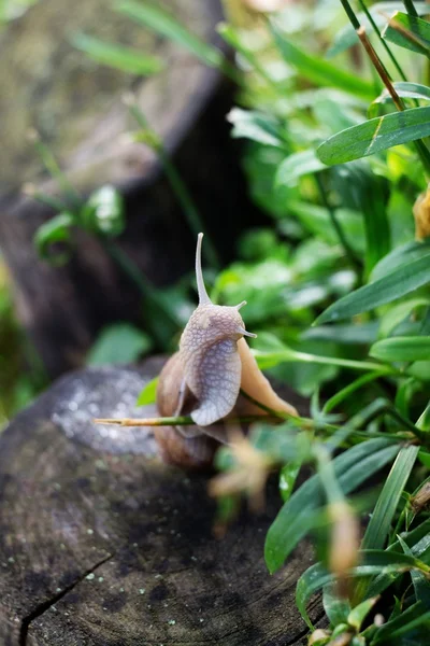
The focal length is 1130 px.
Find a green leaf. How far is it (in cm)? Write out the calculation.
Pixel: (313, 497)
Opposite edges: (264, 551), (384, 439)
Size in the image = sqrt((384 - 264)^2 + (551 - 439)^2) = 164 px
Physical size ≈ 5.0 cm
Depth = focal length * physical size / size in the image = 1130 * 5.0 / 164 = 34.5 cm
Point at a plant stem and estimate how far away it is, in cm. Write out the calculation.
Pixel: (174, 421)
Opposite edges: (95, 423), (267, 419)
Size in the image = sqrt((267 - 95)^2 + (423 - 419)^2) = 172 px
Physical size ≈ 5.5 cm
Depth = focal length * physical size / size in the image = 1130 * 5.5 / 172 = 36.1 cm
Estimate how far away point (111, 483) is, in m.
0.422
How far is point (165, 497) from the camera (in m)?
0.411
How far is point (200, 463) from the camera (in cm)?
40.9
